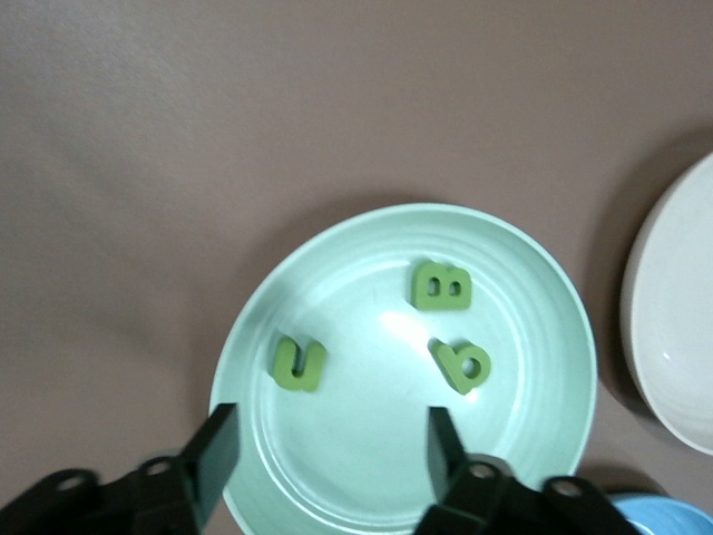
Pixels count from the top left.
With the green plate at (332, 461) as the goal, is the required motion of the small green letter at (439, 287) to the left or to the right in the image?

left

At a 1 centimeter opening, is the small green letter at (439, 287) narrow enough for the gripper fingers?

no

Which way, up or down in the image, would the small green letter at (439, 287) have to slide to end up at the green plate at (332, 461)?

down

